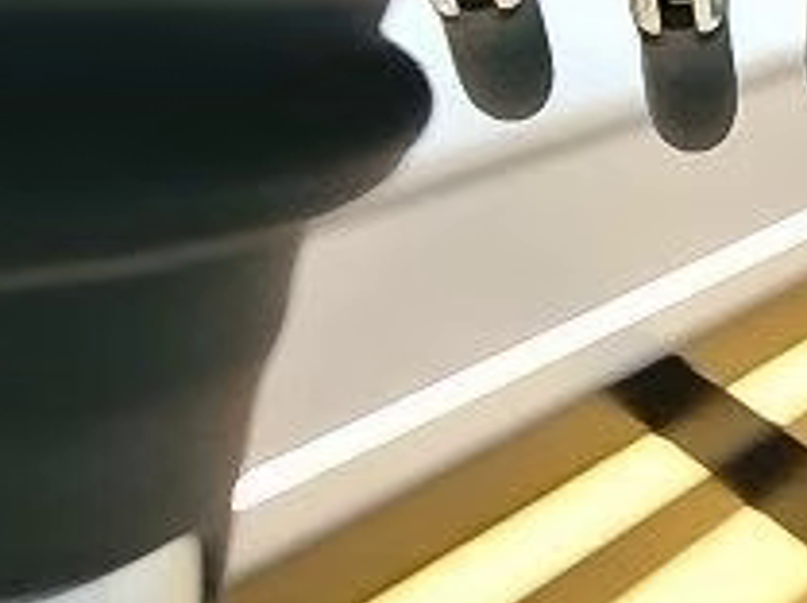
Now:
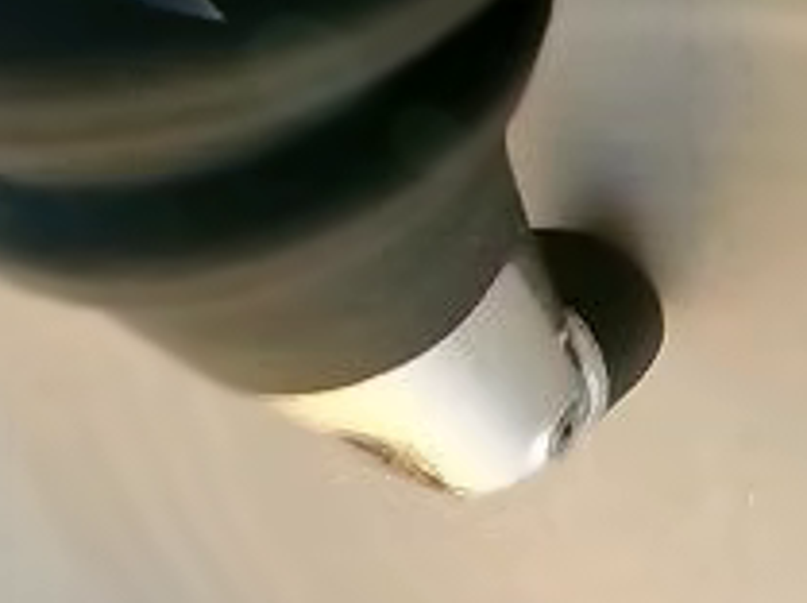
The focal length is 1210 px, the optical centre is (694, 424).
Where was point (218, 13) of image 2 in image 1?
on the gripper
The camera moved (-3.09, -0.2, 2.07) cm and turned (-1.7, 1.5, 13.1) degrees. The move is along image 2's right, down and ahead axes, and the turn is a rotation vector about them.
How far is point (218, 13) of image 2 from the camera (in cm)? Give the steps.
Same point in image 1: it moves with the camera, so can't triangulate
Depth by eye ≈ 5.0 cm
